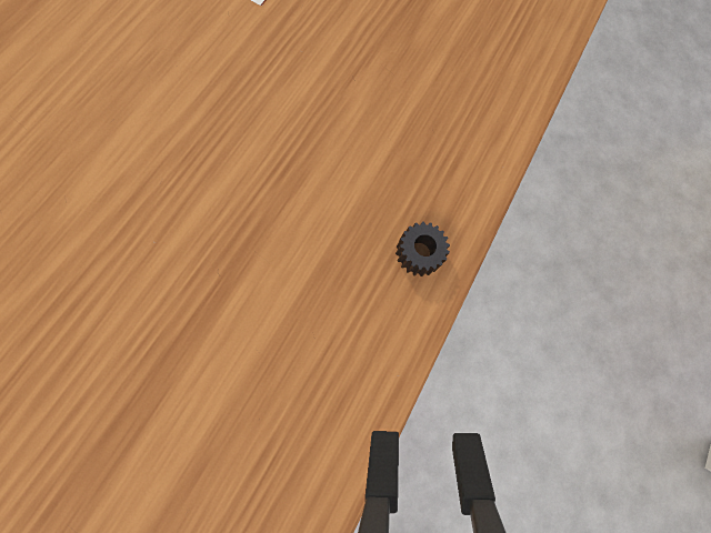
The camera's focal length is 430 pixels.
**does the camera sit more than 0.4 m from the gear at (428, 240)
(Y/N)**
N.

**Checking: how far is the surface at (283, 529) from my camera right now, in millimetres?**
Depth: 234 mm.

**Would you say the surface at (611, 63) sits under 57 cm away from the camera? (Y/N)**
N.

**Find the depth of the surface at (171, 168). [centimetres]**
About 28.0 cm from the camera.

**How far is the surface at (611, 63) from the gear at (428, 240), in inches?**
Somewhere around 56.2 in.

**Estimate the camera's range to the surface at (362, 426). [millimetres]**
Roughly 249 mm.

